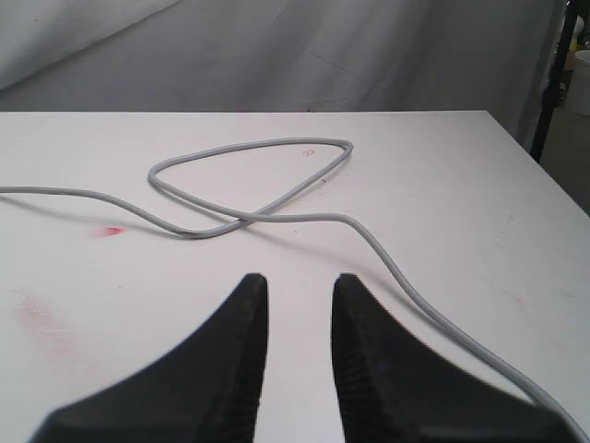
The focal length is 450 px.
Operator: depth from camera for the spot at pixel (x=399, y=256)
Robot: 403 millimeters
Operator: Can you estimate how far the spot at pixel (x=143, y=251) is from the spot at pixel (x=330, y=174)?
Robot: 223 millimeters
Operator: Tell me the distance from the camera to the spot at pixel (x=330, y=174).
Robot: 520 millimeters
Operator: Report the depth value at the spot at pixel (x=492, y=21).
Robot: 885 millimeters
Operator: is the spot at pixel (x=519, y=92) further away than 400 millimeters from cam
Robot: yes
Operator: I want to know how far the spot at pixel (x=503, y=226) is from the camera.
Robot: 442 millimeters
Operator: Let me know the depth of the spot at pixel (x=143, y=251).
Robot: 404 millimeters
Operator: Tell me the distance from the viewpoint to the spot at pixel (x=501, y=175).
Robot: 521 millimeters
